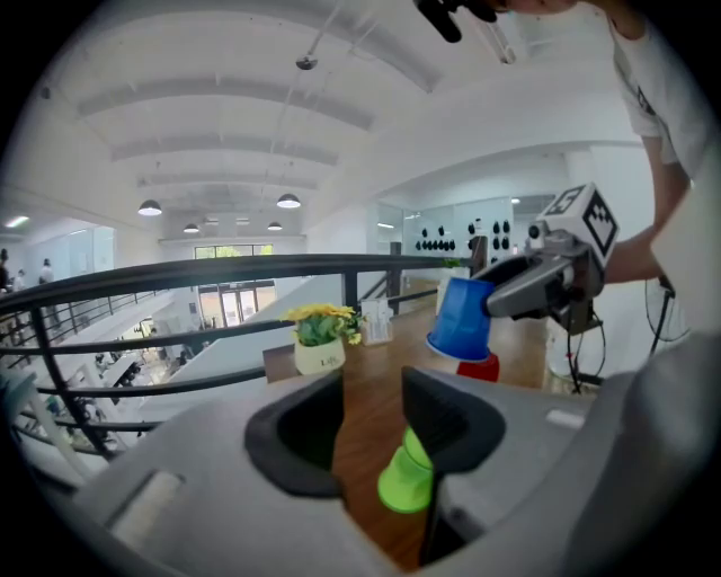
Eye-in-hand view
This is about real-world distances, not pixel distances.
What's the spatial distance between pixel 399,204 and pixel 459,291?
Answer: approx. 4.47 m
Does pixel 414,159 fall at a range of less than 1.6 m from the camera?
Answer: no
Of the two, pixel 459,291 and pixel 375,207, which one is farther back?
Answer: pixel 375,207
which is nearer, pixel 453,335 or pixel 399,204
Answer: pixel 453,335
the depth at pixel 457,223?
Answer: approx. 3.51 m
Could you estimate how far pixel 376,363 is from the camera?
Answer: approx. 0.43 m
